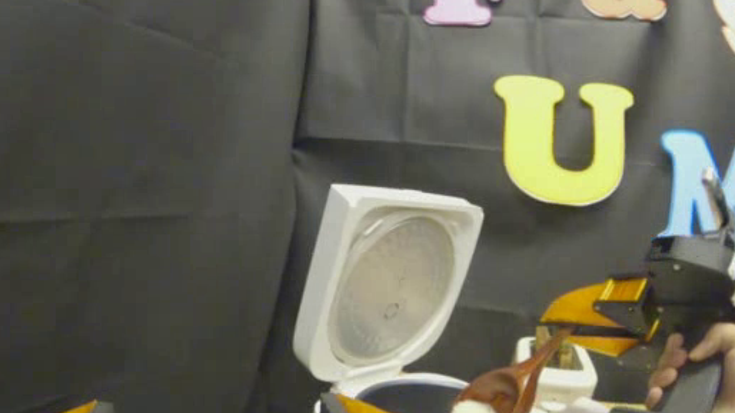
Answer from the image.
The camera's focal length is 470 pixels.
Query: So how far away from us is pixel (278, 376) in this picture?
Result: I'd estimate 43.9 inches.
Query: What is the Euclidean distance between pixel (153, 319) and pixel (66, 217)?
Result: Looks like 12.0 inches.
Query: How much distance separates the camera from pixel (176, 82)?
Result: Close to 32.6 inches.
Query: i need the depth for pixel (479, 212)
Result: I'd say 24.2 inches.
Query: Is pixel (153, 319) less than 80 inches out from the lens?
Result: Yep.
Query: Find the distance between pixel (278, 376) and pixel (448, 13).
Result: The distance is about 47.6 inches.
